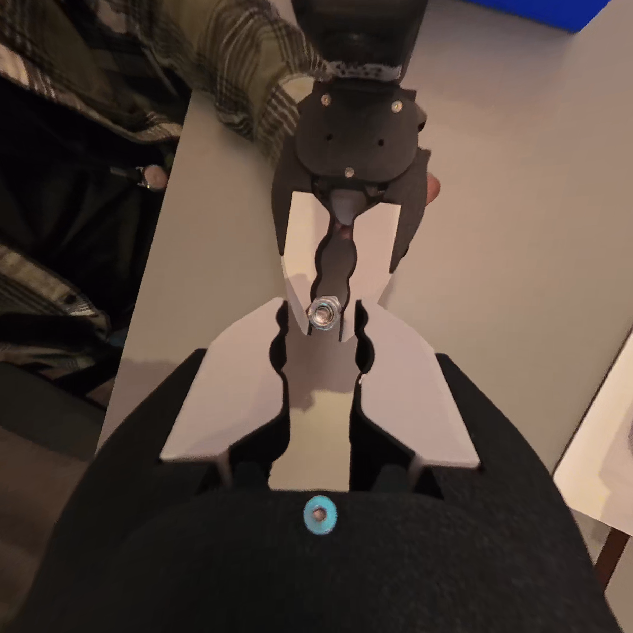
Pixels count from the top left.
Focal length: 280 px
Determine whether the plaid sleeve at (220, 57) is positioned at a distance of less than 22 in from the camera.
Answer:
yes
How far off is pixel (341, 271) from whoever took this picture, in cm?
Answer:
That's 31.5 cm.
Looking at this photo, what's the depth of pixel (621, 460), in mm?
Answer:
The depth is 281 mm.
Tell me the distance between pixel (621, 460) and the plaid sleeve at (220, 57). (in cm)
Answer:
approx 54.8 cm
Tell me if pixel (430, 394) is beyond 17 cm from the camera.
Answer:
no
